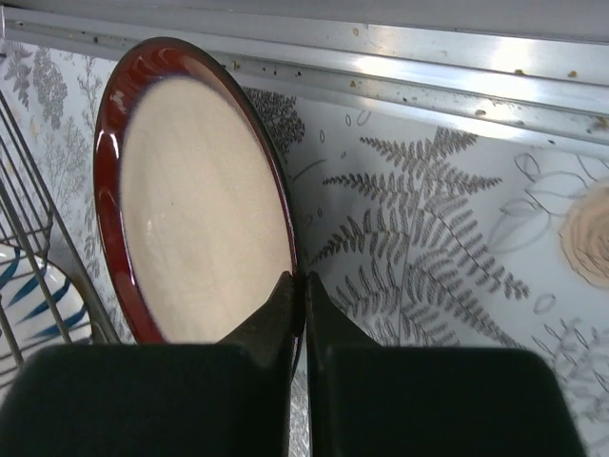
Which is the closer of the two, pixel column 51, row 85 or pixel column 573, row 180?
pixel column 573, row 180
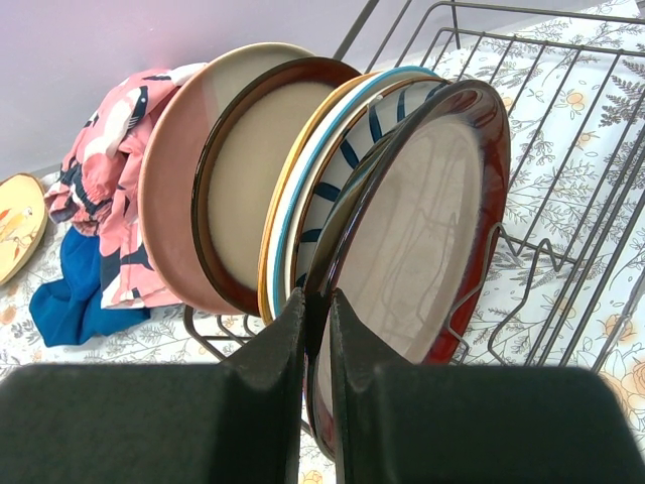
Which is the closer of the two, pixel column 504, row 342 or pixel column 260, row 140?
pixel column 260, row 140
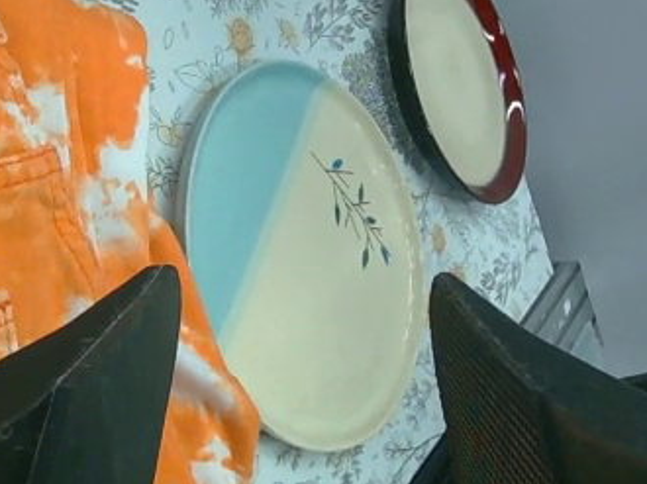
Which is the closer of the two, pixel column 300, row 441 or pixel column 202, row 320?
pixel column 202, row 320
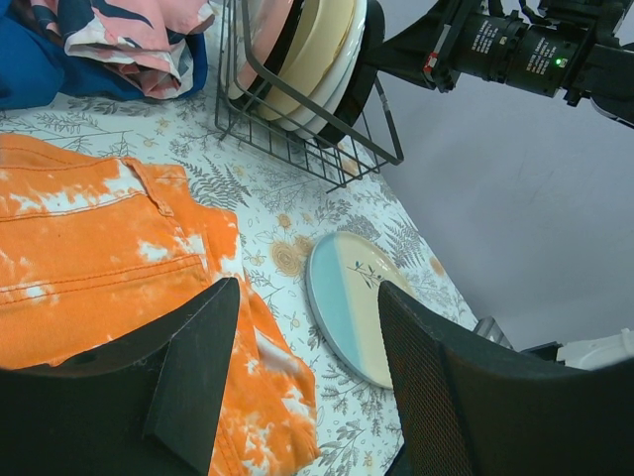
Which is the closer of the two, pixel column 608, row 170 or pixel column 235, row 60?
pixel column 235, row 60
